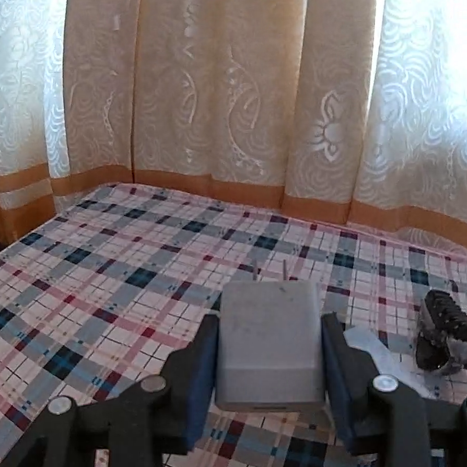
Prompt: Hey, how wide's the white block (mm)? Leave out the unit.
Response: 36

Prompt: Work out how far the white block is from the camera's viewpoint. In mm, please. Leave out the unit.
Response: 105

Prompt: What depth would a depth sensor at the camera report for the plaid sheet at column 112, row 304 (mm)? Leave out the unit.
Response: 230

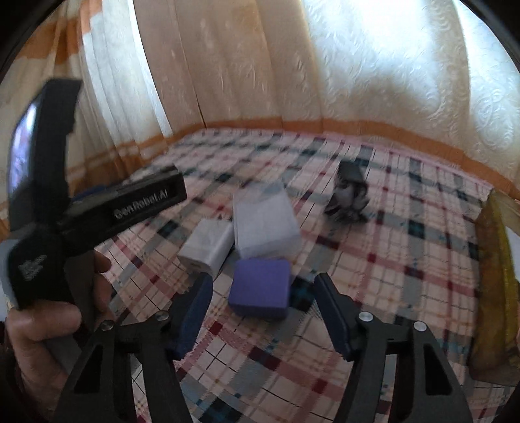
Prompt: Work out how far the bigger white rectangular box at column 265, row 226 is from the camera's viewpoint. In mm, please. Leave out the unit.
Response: 161

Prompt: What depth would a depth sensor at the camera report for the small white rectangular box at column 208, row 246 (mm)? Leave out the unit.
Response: 161

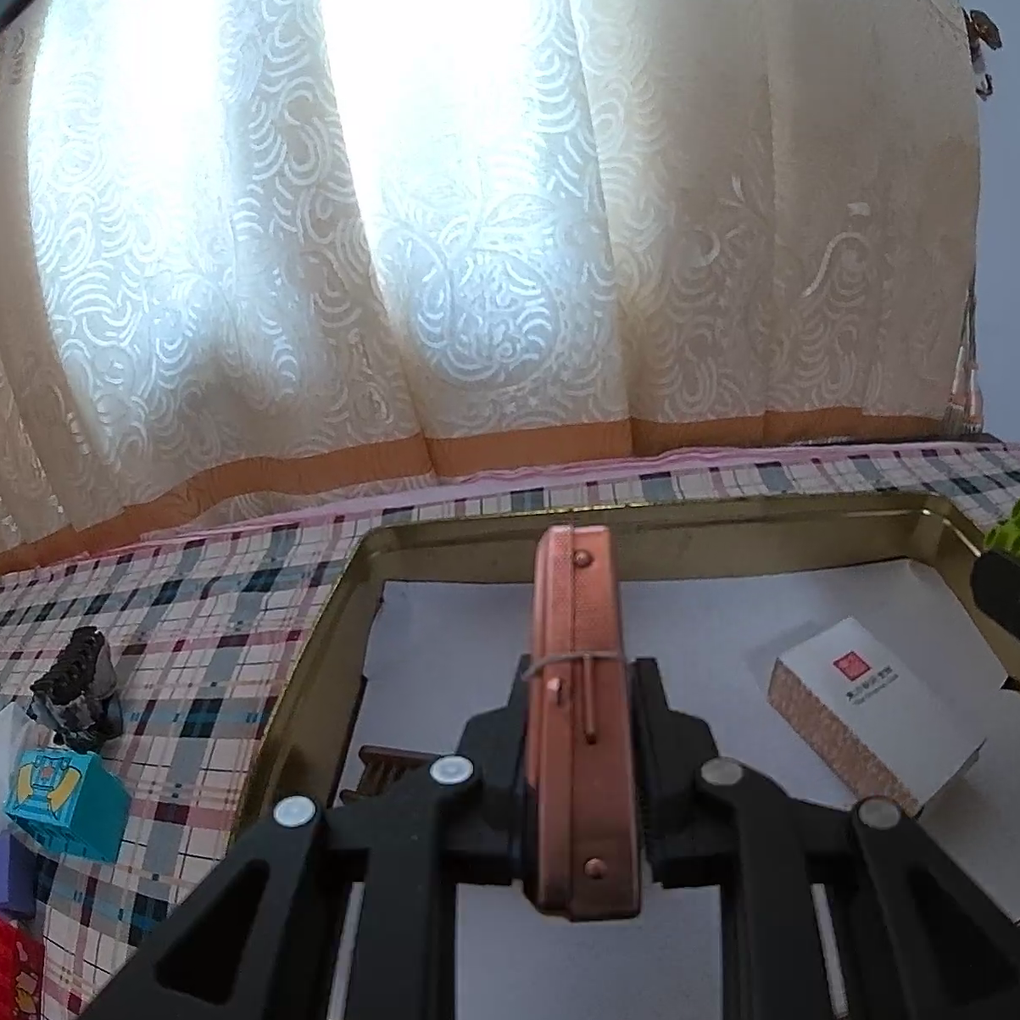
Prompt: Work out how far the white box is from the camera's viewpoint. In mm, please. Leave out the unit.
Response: 141

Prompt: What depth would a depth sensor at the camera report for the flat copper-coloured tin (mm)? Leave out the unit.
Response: 82

